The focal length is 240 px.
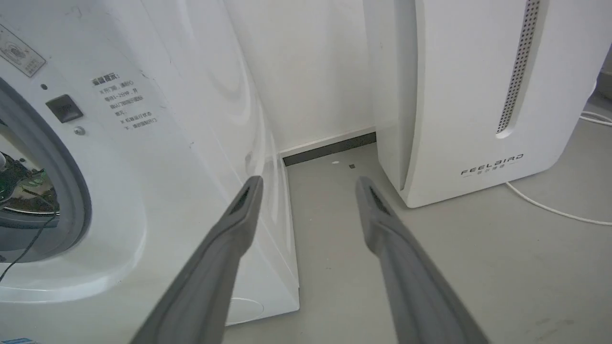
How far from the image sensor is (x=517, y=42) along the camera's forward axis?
13.61 inches

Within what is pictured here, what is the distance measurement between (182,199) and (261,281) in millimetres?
200

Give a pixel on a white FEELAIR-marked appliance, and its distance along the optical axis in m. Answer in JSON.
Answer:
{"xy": [478, 95], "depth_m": 0.396}

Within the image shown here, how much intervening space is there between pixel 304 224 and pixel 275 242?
249mm

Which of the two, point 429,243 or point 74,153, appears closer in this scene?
point 74,153

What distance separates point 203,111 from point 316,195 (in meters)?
0.508

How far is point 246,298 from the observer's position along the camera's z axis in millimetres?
401

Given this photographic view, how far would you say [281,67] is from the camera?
26.64 inches

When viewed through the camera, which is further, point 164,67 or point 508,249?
point 508,249

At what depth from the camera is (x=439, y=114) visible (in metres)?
0.411

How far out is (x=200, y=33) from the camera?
0.319 metres

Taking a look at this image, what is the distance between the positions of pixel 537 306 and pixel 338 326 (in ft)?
1.143

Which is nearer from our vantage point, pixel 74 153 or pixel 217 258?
pixel 217 258

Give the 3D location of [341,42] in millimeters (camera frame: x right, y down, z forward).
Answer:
(101, -357, 652)

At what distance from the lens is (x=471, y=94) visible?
15.46 inches

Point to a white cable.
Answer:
(549, 208)

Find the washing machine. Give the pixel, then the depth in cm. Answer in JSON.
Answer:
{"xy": [181, 157], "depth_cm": 22.4}

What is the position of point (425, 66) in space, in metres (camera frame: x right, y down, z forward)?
(0.186, -0.160, 0.358)

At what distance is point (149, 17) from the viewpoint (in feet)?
0.633

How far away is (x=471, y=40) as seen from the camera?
0.339 metres
